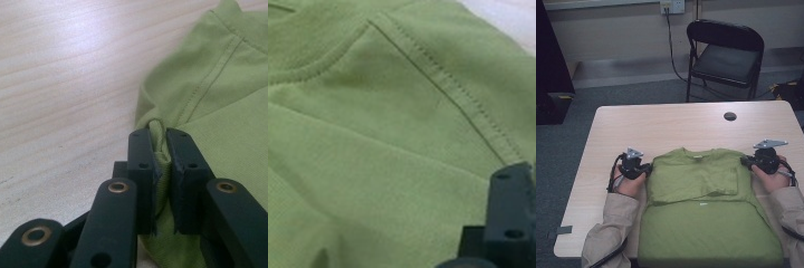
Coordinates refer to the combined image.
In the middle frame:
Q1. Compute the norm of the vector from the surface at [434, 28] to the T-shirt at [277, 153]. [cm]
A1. 6 cm

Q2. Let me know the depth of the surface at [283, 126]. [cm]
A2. 15 cm

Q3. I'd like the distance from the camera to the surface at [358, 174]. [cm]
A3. 12 cm

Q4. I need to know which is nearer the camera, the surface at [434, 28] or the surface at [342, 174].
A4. The surface at [342, 174]

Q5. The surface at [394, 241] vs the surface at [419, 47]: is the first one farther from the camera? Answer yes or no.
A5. No

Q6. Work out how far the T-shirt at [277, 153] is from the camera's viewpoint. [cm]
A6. 14 cm

